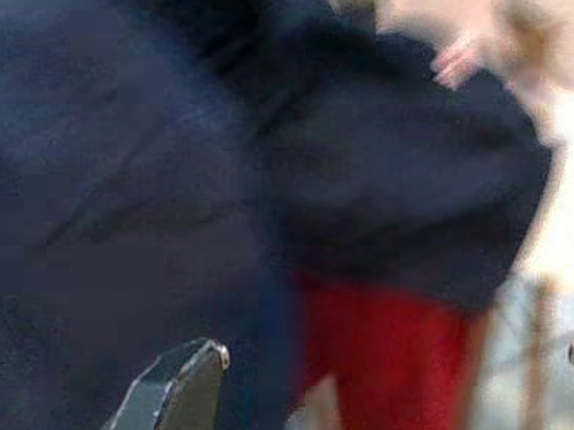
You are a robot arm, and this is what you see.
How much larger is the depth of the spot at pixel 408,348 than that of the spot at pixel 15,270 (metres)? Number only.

0.066

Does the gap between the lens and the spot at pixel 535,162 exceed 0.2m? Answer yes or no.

Yes

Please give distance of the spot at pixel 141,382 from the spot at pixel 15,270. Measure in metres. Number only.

0.156

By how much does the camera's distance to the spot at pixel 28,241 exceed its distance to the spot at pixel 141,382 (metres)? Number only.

0.135

